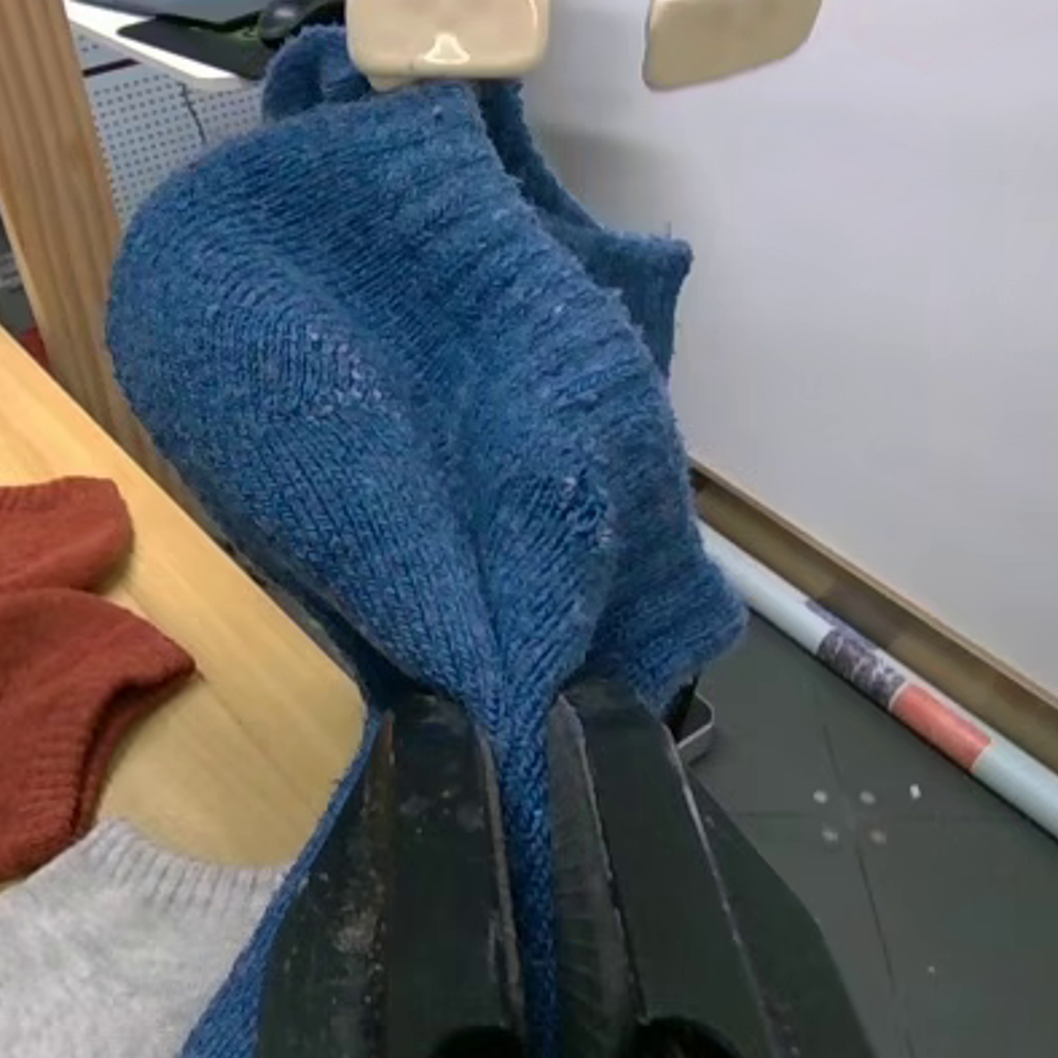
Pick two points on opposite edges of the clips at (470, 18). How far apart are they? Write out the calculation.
Real span ≈ 2.6 cm
Edges: (347, 18), (549, 18)
Span in the image = 549 - 347 = 202 px
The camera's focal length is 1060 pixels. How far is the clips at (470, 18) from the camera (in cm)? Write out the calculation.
Distance = focal length · real span / span in the image = 1060 · 2.6 / 202 = 13.6 cm
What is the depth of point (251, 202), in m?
0.112
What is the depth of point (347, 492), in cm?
10.1
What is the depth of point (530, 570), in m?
0.097
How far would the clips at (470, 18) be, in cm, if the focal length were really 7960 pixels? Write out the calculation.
Distance = focal length · real span / span in the image = 7960 · 2.6 / 202 = 102.5 cm
